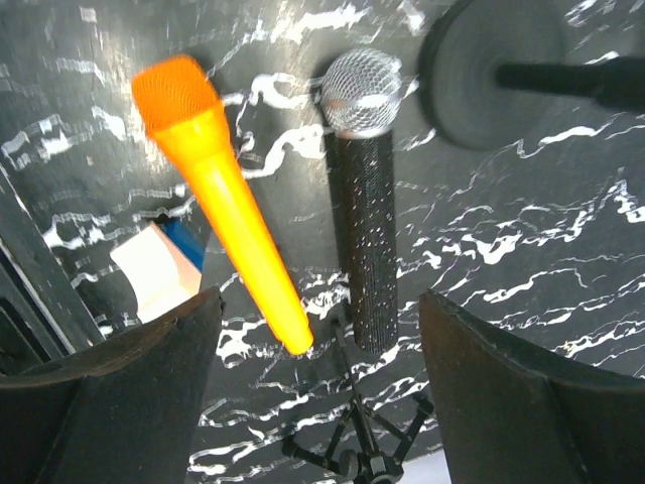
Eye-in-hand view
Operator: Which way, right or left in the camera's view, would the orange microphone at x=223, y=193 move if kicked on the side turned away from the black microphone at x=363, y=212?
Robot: right
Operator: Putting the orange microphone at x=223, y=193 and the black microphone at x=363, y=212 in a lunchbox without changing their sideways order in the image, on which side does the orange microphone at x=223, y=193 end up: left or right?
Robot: left
